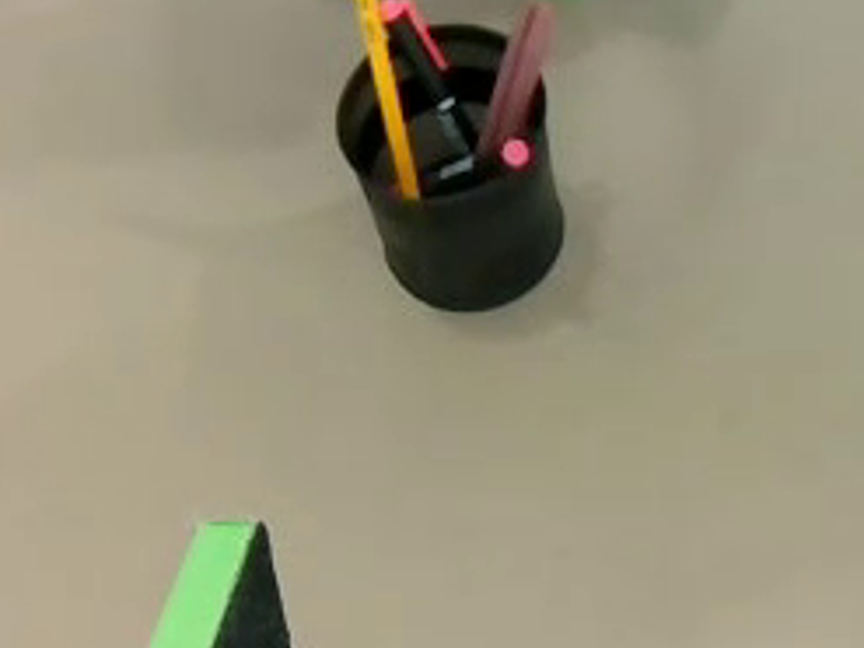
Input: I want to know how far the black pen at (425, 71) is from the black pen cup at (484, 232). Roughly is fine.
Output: I'd say 7 cm.
